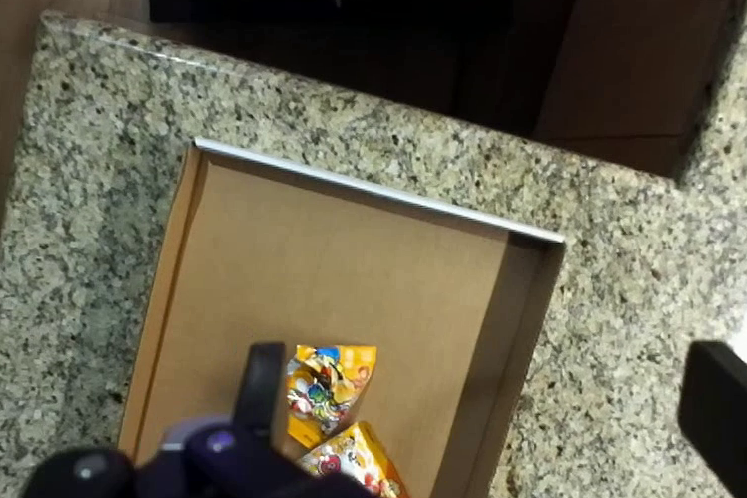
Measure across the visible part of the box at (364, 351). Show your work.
Real size ≈ 33.4 cm
Edge pixels: (149, 295), (519, 393)
Size in pixels = sqrt((519 - 149)^2 + (393 - 295)^2) = 383 px
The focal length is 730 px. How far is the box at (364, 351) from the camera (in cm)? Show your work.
Depth = focal length * real size / size in pixels = 730 * 33.4 / 383 = 63.7 cm
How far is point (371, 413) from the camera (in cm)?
67.3
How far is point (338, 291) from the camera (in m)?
0.652
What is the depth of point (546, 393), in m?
0.658
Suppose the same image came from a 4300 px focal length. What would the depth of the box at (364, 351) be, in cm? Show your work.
Depth = focal length * real size / size in pixels = 4300 * 33.4 / 383 = 375.0 cm
